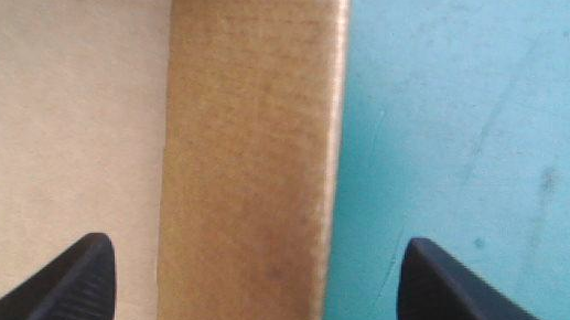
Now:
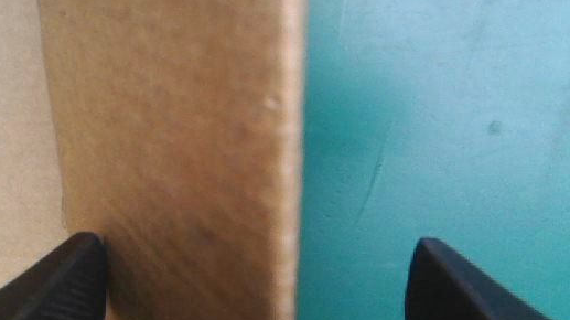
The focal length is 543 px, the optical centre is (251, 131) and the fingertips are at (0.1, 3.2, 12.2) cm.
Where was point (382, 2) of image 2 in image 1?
[398, 145]
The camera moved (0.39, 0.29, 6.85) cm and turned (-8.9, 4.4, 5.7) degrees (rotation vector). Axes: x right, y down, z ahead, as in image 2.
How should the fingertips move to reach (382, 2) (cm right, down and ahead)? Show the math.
Same point in image 1: (398, 145)
Lens distortion: small
With the camera's turn undone = (398, 145) rotated by (8.9, -4.4, -5.7) degrees = (352, 48)
Disparity in y = 48 − 2 = 46 px
Pixels from centre = 48 − 131 = -83 px
Depth = (focal length × move down − pixels from centre × move ahead) / disparity = (543 × 0.29 − (-83) × 6.85) / 46 = (157.47 − (-568.55)) / 46 = 726.02 / 46 = 15.8 cm
Right of the camera = (x − centre x) × depth / focal length = (382 − 251) × 15.8 / 543 = 3.8 cm
Down from the camera = (y − centre y) × depth / focal length = (2 − 131) × 15.8 / 543 = -3.8 cm
From the fingertips = (right, down, depth) − fingertips = (3.8, -3.8, 15.8) − (0.1, 3.2, 12.2) = (3.7, -7.0, 3.6) cm
Would the fingertips close on that exact spot? no
